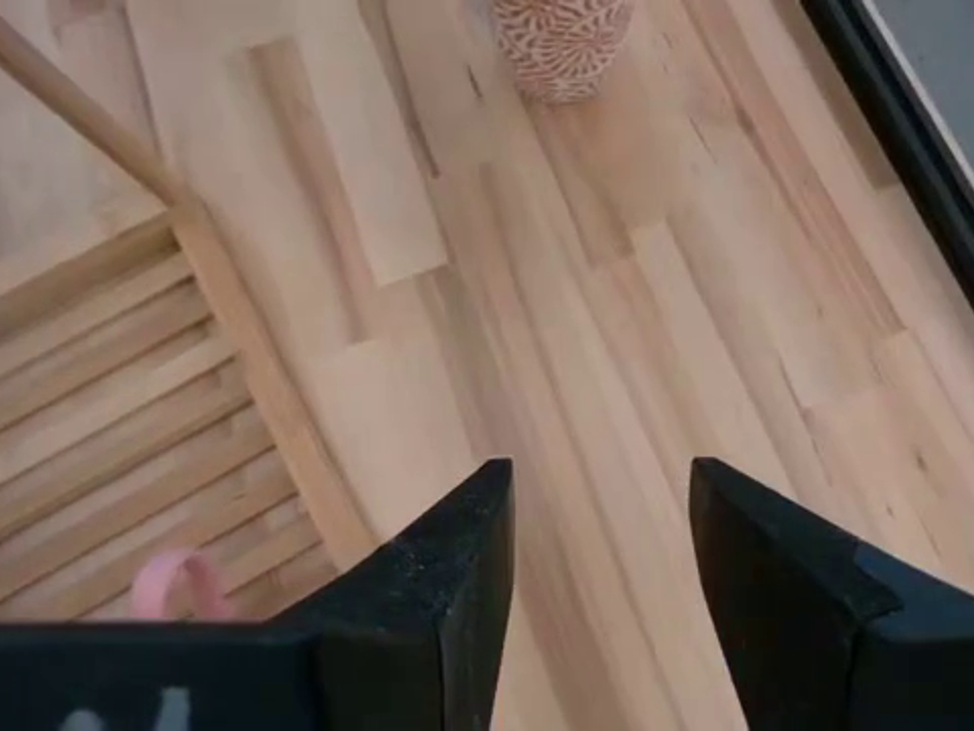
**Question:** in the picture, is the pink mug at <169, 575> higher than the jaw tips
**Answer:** no

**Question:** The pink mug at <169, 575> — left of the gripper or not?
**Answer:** yes

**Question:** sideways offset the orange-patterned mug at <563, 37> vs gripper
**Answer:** left: 4 mm

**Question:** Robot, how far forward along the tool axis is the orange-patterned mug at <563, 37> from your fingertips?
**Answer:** 262 mm

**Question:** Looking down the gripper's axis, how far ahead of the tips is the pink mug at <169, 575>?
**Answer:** 106 mm

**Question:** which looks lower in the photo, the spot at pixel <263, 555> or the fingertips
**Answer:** the spot at pixel <263, 555>

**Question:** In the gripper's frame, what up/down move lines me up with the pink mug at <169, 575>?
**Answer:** down: 103 mm

